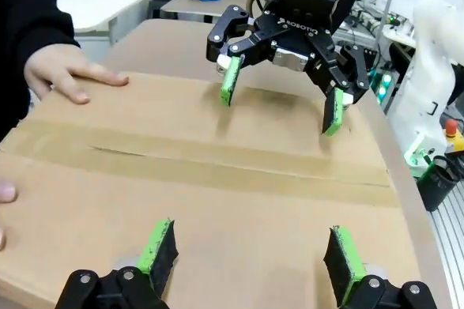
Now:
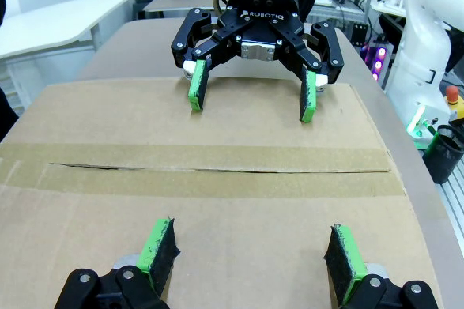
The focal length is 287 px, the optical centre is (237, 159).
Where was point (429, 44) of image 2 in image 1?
[435, 77]
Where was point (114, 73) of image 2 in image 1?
[132, 67]
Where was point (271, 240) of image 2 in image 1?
[286, 232]
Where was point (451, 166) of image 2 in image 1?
[442, 195]
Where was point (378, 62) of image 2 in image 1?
[382, 89]
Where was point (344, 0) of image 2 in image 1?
[357, 24]
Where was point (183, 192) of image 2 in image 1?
[208, 183]
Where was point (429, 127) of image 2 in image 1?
[425, 156]
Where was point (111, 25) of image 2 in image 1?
[125, 19]
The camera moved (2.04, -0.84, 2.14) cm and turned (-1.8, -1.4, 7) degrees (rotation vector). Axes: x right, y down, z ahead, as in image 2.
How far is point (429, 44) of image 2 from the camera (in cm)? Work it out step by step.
Same point in image 1: (435, 77)
Lens distortion: too large to triangulate
Estimated depth ≈ 46.5 cm
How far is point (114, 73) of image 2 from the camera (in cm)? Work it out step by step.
Same point in image 1: (132, 67)
Lens distortion: too large to triangulate
Estimated depth ≈ 49.9 cm
